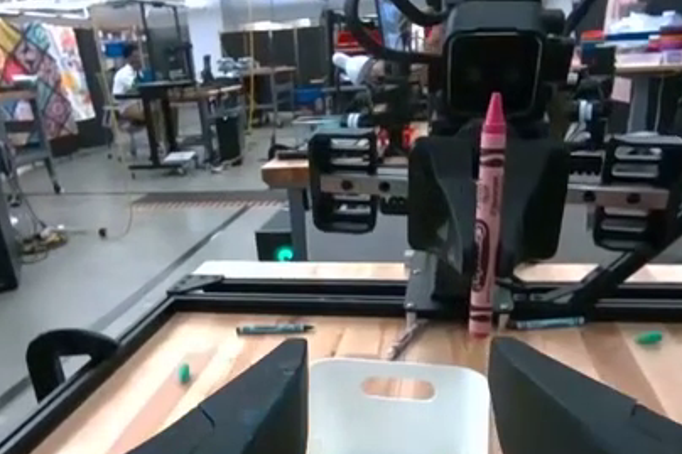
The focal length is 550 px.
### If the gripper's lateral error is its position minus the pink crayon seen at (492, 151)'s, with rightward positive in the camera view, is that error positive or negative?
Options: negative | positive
negative

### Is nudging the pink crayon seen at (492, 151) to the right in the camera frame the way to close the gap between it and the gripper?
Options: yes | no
no

